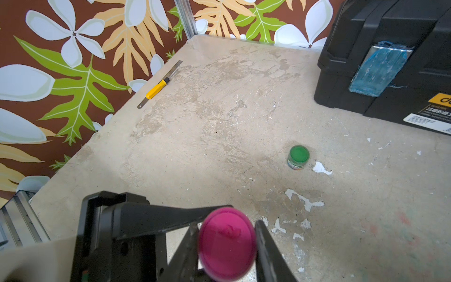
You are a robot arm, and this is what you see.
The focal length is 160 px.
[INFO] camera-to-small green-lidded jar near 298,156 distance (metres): 0.279
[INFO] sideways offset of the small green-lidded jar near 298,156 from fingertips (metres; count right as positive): 0.128
